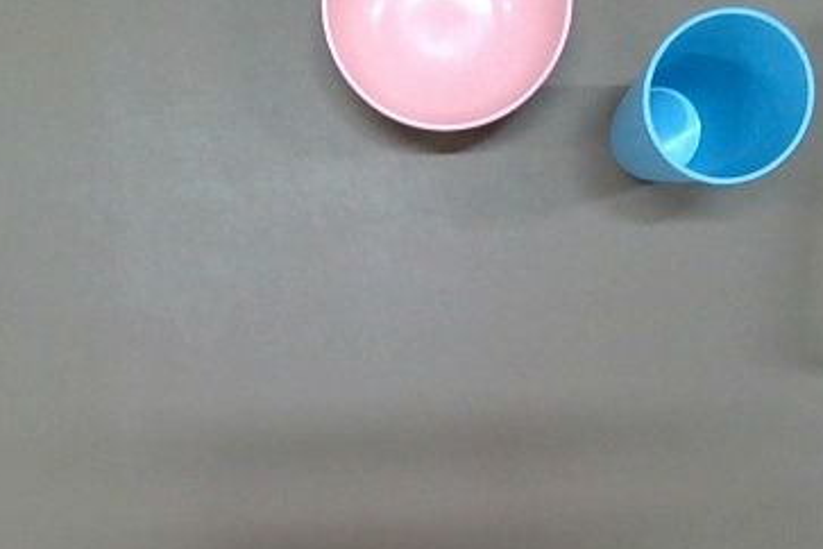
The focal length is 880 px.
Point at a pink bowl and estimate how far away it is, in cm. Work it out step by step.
Position in the image: (450, 1)
Edge pixels: (323, 2), (572, 2)
Size in the image = 572 - 323 = 249 px
Physical size: about 13.6 cm
Depth = focal length * physical size / size in the image = 880 * 13.6 / 249 = 48.1 cm
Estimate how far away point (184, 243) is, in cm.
54.6
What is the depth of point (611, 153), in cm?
53.3
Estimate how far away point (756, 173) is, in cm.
42.8
